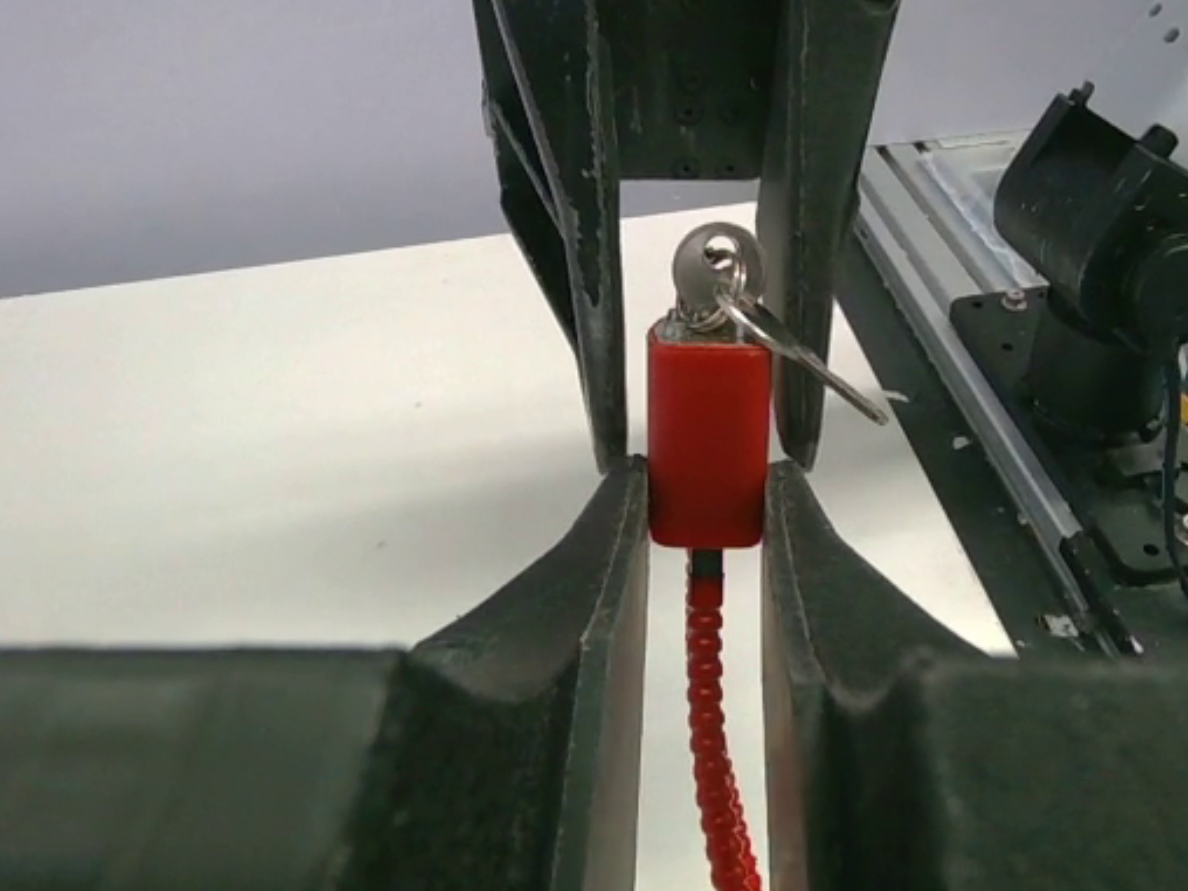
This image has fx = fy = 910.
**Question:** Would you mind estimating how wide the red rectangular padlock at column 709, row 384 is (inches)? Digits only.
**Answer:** 0.7

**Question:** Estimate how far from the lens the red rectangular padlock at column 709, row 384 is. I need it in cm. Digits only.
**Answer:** 12.8

